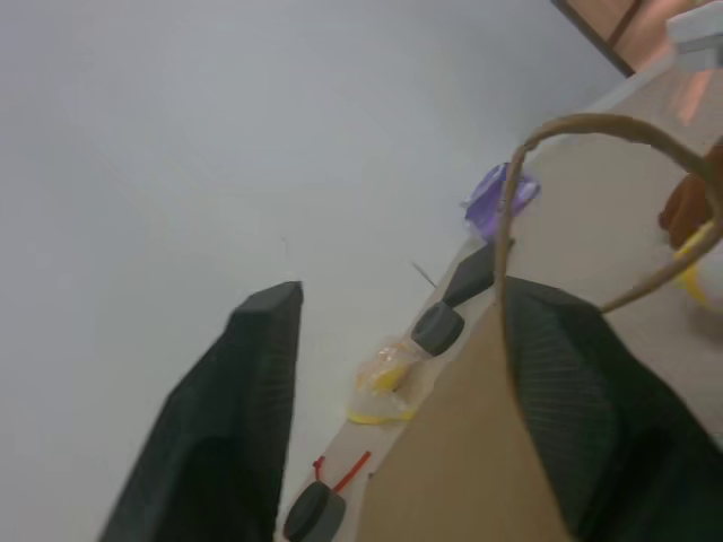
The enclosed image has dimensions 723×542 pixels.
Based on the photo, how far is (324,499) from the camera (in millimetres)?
469

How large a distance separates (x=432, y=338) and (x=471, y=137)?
494 millimetres

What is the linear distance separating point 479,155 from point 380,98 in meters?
0.22

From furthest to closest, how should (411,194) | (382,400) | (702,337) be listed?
1. (411,194)
2. (382,400)
3. (702,337)

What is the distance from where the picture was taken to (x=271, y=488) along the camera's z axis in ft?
0.25

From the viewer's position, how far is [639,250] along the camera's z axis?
35.9 centimetres

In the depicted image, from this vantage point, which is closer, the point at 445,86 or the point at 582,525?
the point at 582,525

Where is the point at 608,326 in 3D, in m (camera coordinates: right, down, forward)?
(0.040, 0.010, 0.073)

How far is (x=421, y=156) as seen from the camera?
32.75 inches

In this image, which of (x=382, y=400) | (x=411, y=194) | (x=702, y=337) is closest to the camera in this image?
(x=702, y=337)

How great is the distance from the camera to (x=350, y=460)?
547 millimetres

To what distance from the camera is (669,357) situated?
0.854 feet

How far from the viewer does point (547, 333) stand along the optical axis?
7.7cm

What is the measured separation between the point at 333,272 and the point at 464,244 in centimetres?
24.6

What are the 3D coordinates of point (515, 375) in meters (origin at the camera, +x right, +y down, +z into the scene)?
(0.032, 0.022, 0.092)

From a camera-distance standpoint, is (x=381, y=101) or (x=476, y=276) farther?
(x=381, y=101)

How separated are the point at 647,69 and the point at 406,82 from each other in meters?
0.40

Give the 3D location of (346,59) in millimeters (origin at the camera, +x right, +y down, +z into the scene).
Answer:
(-32, -392, 829)

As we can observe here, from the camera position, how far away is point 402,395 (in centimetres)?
53.0

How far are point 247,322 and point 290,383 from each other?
0.68 inches

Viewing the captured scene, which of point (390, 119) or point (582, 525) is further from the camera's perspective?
point (390, 119)

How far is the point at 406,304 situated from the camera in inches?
29.35

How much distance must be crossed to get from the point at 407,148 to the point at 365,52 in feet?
0.68
